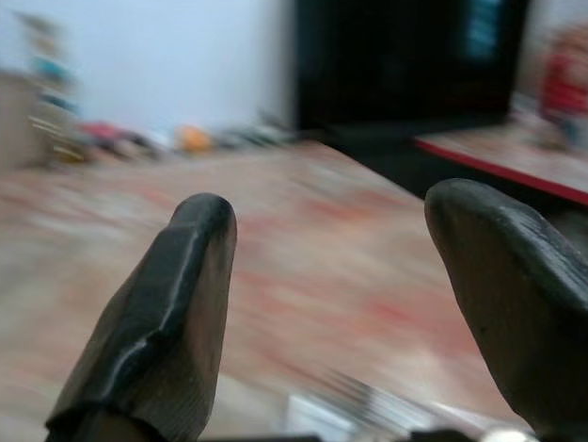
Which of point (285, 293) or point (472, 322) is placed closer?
point (472, 322)

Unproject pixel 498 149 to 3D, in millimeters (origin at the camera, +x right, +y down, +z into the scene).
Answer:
(490, -172, 898)

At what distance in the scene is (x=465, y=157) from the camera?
0.877 meters

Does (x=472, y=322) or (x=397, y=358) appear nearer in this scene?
(x=472, y=322)

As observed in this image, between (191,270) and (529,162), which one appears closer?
(191,270)

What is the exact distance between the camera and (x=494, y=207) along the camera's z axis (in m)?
0.076

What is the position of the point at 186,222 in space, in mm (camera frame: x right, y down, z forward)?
(-22, 0, 76)

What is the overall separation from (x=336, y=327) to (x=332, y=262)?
0.361 ft

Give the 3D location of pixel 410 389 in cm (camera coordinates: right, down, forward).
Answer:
(7.5, 10.8, 24.2)

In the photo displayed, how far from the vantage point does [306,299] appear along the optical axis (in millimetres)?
345

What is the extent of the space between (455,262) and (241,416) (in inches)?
7.50

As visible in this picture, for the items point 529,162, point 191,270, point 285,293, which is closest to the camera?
point 191,270

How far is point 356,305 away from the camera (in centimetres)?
33.2

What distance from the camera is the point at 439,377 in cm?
25.1

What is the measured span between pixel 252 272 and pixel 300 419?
18.6 cm

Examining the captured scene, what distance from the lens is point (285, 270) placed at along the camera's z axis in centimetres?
39.3

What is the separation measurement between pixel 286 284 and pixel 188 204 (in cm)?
28.8

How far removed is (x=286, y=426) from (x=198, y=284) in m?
0.193

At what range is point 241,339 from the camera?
0.295m

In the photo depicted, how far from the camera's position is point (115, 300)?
6.1cm

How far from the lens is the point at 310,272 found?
38.9 cm

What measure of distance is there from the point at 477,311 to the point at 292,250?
1.181 feet

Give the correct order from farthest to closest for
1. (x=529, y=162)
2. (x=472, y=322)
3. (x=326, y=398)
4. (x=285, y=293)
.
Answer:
(x=529, y=162) → (x=285, y=293) → (x=326, y=398) → (x=472, y=322)
